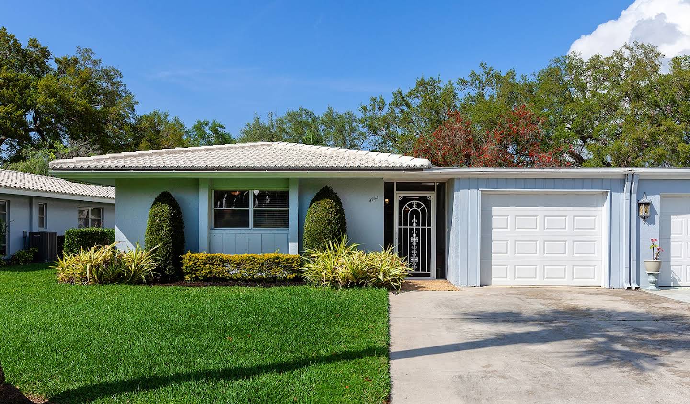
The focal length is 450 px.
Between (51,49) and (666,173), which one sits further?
(51,49)

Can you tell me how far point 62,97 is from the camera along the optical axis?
27.3 metres

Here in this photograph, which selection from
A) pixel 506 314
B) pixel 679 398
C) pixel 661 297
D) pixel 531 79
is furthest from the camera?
pixel 531 79

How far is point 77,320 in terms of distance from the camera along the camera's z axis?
6.61 m

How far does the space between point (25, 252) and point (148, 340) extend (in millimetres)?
13206

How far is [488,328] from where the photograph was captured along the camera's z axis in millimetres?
6613

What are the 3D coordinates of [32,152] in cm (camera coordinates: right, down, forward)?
(-1842, -294, 2630)

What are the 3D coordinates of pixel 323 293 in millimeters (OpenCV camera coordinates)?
(-425, 1823, 8891)

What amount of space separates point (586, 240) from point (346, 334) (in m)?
7.61

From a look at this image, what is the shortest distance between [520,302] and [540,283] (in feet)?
8.41

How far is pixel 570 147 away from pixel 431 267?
15485mm

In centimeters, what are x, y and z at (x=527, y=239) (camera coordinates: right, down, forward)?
(443, 92, 1081)

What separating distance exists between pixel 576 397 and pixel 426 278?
766 cm

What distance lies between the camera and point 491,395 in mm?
4199

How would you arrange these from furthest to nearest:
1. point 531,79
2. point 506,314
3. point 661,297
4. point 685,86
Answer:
point 531,79 > point 685,86 > point 661,297 > point 506,314

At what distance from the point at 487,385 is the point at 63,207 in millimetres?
18750

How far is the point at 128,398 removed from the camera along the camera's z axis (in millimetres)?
3910

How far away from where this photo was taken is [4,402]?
3.51 meters

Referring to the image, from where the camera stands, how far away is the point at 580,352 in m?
5.49

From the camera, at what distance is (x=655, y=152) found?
20.9 meters

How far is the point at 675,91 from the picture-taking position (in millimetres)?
21875

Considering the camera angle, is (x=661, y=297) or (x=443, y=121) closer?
(x=661, y=297)

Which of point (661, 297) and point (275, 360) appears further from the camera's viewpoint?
point (661, 297)
